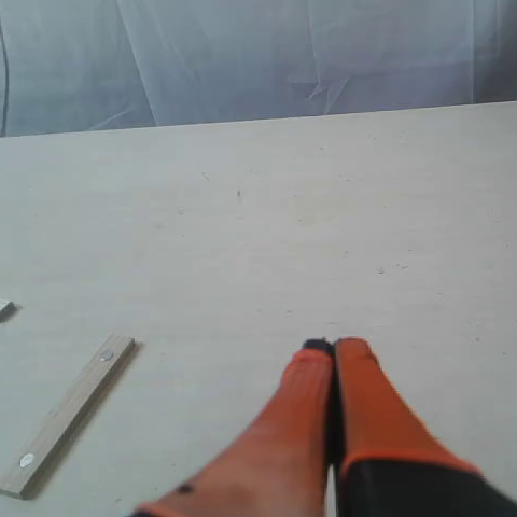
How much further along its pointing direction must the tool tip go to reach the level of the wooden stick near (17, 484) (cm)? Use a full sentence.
The approach-axis offset between the TCP and the wooden stick near (17, 484) is 12.4cm.
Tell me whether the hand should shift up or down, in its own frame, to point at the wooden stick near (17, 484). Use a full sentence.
In the tool frame, the vertical direction toward the wooden stick near (17, 484) is down.
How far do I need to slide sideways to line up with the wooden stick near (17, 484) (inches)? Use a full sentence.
The left/right gap between the gripper fingers and the wooden stick near (17, 484) measures 6.7in left.
